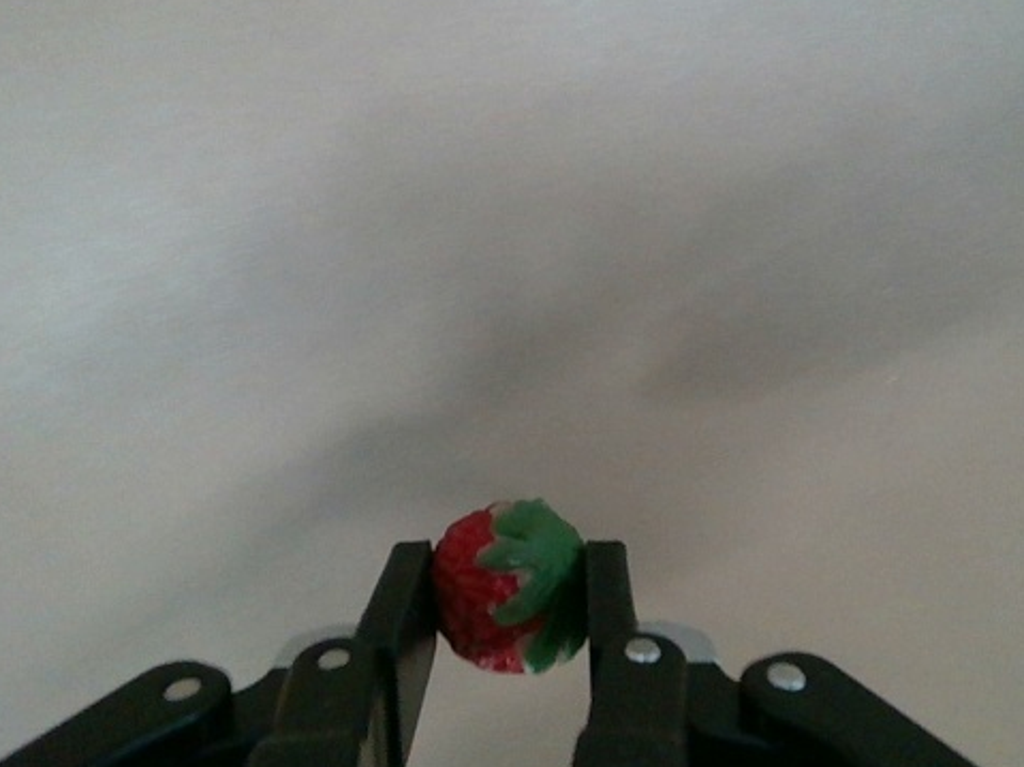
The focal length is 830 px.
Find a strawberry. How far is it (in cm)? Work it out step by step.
Pixel: (507, 562)
Endpoints: (505, 503), (511, 672)
Size in the image = √((511 − 505)² + (672 − 503)²) = 169 px
Physical size ≈ 3.0 cm
Depth = focal length × physical size / size in the image = 830 × 3.0 / 169 = 14.7 cm
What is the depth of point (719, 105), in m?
0.207
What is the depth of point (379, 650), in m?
0.122
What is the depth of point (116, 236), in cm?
22.4
